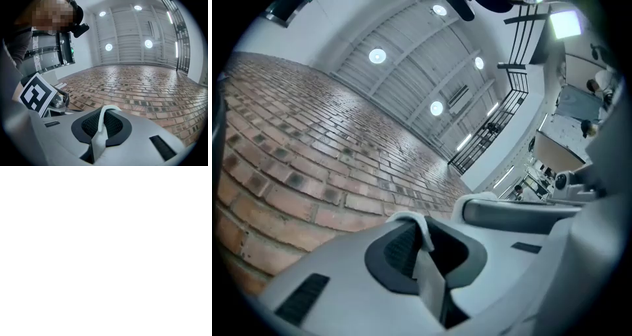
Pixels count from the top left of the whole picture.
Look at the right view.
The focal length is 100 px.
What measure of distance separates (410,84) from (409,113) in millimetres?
1156

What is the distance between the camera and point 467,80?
357.5 centimetres

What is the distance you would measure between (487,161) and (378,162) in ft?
10.069

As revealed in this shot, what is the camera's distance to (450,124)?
4.725 metres

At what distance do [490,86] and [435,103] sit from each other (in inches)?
162.48

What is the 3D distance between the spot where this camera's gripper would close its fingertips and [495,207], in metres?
0.072

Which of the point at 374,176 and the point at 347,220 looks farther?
the point at 374,176

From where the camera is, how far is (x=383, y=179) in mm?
415

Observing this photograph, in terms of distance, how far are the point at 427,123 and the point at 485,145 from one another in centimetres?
264.5

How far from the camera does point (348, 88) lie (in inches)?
73.66

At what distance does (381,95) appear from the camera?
9.964 ft

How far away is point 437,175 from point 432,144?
3.876 meters

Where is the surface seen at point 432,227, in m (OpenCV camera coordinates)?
(0.011, 0.059, 0.085)

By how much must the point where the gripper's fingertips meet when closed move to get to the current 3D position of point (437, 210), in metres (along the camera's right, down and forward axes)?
(0.085, 0.200, 0.416)

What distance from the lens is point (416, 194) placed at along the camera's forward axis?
1.671 ft

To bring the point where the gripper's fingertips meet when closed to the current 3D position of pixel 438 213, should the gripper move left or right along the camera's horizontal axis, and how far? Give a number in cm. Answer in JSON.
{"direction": "right", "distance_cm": 8.6}

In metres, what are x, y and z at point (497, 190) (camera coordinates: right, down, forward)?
(4.141, 1.328, 4.526)

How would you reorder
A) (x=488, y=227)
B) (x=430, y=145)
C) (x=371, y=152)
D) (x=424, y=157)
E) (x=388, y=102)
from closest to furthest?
(x=488, y=227), (x=371, y=152), (x=424, y=157), (x=388, y=102), (x=430, y=145)

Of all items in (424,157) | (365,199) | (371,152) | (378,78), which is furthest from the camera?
(378,78)

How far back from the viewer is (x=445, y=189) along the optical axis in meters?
0.977

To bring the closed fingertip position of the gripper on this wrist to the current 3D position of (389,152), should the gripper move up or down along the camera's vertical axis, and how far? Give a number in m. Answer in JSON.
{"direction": "up", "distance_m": 0.154}

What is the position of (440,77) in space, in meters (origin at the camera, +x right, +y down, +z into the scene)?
(0.825, -3.722, 3.281)

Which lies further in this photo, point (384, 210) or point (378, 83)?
point (378, 83)

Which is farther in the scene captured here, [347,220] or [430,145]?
[430,145]

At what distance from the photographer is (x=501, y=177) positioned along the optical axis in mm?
3272

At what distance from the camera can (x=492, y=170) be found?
96.48 inches

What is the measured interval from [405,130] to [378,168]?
233.4 cm
